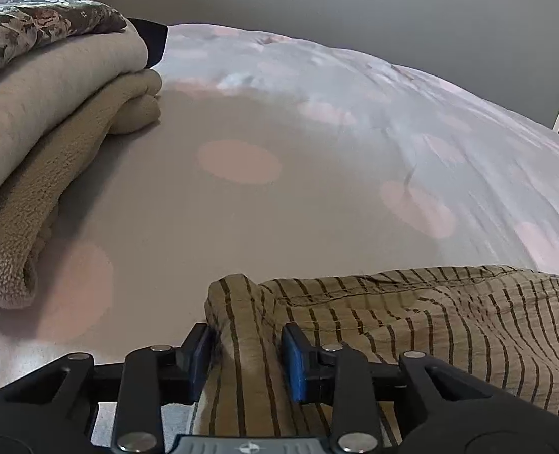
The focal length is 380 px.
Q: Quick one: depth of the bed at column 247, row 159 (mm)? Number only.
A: 295
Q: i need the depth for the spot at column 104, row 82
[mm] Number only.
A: 234
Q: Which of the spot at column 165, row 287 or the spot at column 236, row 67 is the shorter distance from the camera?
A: spot at column 165, row 287
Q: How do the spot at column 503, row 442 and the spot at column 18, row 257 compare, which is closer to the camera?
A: spot at column 503, row 442
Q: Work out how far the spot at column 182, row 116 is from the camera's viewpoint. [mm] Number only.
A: 344
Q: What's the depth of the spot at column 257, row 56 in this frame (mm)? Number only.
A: 611
